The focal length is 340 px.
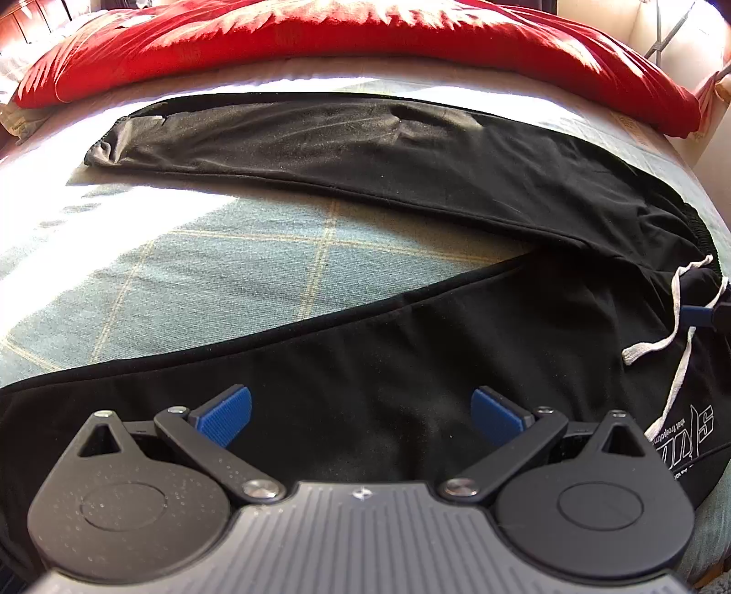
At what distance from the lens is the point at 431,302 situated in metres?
0.222

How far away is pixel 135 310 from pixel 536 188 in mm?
378

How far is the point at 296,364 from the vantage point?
0.202 metres

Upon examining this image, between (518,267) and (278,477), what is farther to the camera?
(518,267)

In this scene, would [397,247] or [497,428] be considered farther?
[397,247]

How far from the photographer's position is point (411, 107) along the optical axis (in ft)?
1.190

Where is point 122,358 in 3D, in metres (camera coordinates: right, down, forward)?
(-0.175, 0.037, 0.202)

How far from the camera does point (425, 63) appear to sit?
47.4cm

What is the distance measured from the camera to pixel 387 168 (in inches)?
11.90

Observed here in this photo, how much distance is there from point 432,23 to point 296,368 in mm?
602

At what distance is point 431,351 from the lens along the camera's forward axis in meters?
0.209

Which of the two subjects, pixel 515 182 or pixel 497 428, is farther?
pixel 515 182

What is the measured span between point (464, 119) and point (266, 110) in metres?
0.252

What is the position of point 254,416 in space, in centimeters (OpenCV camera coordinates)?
(-6.3, 6.4, 18.5)

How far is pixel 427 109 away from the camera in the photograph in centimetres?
36.4

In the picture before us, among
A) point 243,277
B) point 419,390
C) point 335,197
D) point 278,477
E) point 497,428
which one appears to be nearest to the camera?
point 497,428

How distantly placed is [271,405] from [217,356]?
4.8 centimetres

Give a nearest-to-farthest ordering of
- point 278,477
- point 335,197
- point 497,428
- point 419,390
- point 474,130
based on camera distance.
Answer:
point 497,428, point 278,477, point 419,390, point 335,197, point 474,130

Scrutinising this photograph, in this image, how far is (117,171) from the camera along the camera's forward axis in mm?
319

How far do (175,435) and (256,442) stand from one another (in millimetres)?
107

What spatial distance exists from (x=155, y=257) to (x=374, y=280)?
18.6cm

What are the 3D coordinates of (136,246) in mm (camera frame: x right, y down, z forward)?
(-203, -55, 254)

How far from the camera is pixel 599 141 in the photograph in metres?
0.389
